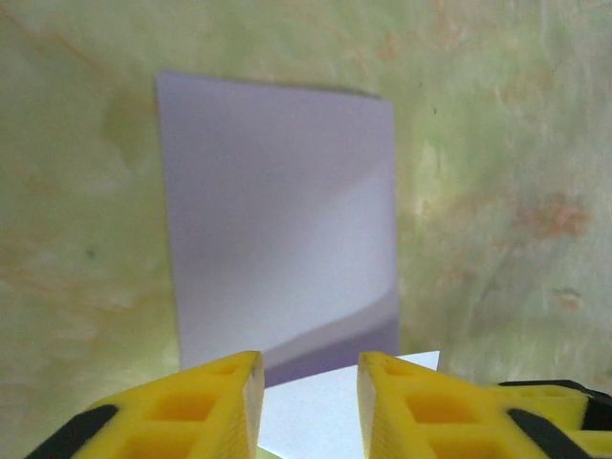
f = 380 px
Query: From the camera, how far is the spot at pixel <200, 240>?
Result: About 11.6 cm
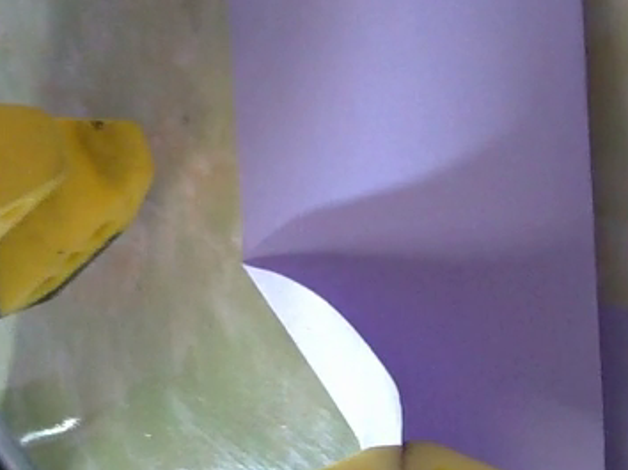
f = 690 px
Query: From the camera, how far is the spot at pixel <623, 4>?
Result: About 9.7 cm
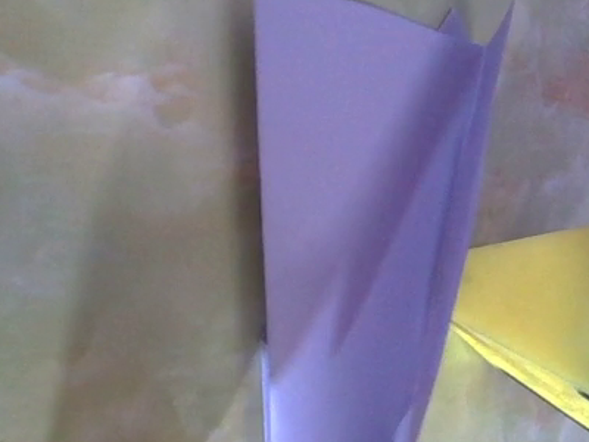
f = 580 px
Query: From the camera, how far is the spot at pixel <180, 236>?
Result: About 9.4 cm
